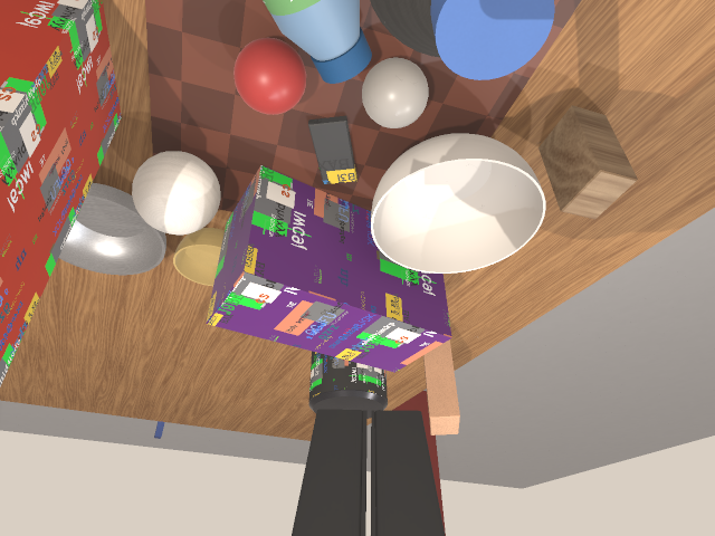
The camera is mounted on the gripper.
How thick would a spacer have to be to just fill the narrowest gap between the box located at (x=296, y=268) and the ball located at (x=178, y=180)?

approx. 2 centimeters

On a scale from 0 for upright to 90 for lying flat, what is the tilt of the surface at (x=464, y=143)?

approx. 12°

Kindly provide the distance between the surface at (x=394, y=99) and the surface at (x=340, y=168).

approx. 9 centimeters

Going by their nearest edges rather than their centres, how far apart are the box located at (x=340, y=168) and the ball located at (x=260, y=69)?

approx. 3 centimeters

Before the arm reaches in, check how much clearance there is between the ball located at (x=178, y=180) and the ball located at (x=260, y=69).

approx. 6 centimeters

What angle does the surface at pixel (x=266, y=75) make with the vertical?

approx. 55°

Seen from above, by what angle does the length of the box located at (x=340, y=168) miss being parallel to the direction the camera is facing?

approx. 7°

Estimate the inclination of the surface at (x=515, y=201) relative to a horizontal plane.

approx. 61°

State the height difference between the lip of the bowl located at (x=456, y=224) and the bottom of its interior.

approx. 5 centimeters

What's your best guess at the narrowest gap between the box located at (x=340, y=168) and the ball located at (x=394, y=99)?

approx. 2 centimeters

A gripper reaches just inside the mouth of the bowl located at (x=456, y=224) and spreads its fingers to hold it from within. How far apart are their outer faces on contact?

approx. 11 centimeters

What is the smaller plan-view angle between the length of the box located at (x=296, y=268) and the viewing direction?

approx. 58°

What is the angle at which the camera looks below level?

approx. 36°

